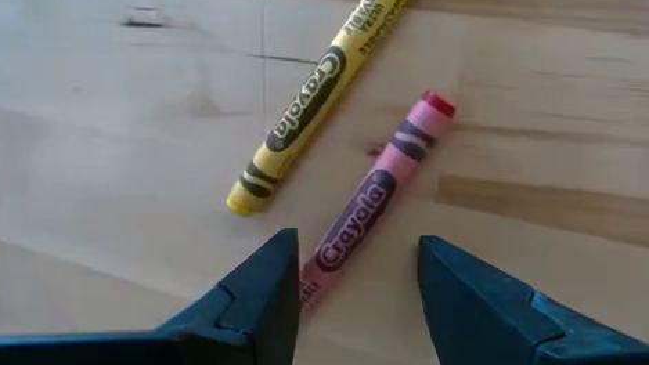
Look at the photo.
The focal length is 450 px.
To blur out the pink crayon for privacy, which half of the image should I blur, right or left?
Right.

If someone blew on the pink crayon from the side facing the middle of the photo, which way would it drift in the image, right or left?
Right.

